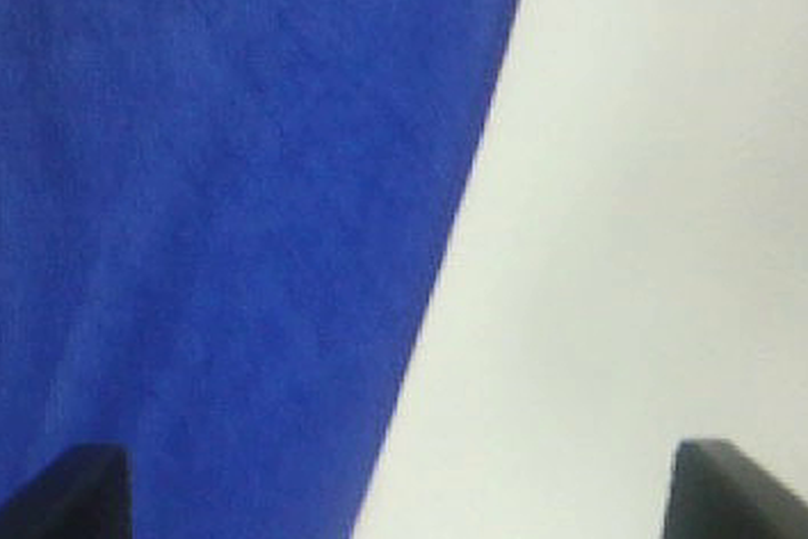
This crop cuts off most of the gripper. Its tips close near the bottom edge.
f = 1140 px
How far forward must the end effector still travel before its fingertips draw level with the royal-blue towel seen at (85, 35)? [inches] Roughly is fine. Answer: Something like 9 in.
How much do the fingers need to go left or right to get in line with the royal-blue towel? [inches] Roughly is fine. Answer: Roughly 3 in to the left.
